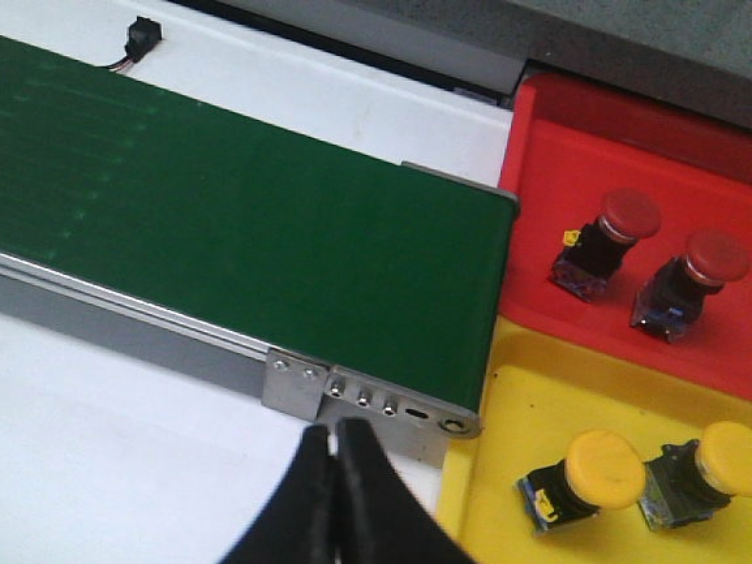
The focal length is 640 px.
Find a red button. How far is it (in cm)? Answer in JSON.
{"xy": [628, 209], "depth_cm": 39.5}
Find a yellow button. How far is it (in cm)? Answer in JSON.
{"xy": [605, 469], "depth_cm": 30.4}
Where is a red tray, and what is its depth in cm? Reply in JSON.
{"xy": [585, 140], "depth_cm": 53.7}
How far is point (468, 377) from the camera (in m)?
0.326
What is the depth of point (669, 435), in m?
0.399
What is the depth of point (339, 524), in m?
0.093
